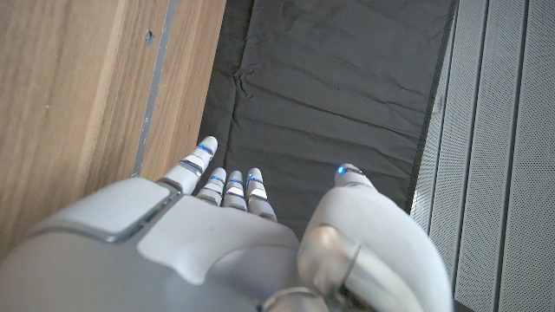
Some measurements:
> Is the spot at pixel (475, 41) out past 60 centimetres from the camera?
yep
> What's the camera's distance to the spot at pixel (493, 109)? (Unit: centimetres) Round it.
About 113 centimetres.
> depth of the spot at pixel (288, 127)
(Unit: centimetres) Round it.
The spot at pixel (288, 127) sits about 65 centimetres away.
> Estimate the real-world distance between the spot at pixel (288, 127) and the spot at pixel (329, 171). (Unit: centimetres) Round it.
Roughly 21 centimetres.
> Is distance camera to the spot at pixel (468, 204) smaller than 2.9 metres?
yep
